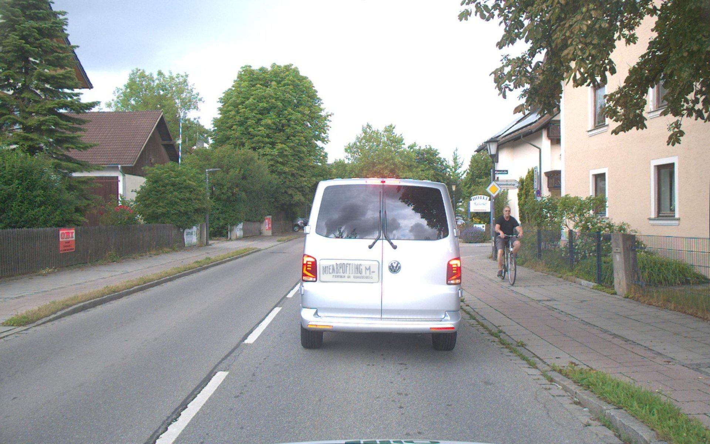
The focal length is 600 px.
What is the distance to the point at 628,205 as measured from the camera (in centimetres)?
1774

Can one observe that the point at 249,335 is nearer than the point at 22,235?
Yes

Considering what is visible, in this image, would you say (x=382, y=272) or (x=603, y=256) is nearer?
(x=382, y=272)

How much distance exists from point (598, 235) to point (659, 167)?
5053 millimetres

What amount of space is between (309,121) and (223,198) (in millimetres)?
18110

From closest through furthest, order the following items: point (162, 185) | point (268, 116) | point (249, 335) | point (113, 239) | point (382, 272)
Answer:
1. point (382, 272)
2. point (249, 335)
3. point (113, 239)
4. point (162, 185)
5. point (268, 116)

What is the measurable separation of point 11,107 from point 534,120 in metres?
30.6

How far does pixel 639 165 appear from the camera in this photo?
1711 cm

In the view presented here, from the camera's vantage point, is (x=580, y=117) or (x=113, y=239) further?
(x=580, y=117)

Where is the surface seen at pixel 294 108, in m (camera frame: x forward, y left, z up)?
(53.65, 5.95, 9.40)

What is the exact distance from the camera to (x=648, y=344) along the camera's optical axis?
707 cm

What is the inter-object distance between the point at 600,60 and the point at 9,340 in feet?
25.0

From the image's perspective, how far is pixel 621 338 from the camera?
24.6 ft

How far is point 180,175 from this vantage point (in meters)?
26.3

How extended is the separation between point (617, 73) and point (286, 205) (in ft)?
151

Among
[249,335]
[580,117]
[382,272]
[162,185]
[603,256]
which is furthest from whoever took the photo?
[162,185]

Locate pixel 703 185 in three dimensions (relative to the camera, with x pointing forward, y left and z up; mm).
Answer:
(14296, -8200, 756)

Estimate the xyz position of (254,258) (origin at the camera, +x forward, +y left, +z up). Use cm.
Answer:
(2334, 415, -148)

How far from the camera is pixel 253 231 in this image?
4476cm

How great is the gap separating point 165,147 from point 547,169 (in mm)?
29334

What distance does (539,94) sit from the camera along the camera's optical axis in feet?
25.3

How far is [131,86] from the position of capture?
47.5 m

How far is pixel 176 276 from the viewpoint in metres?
15.1
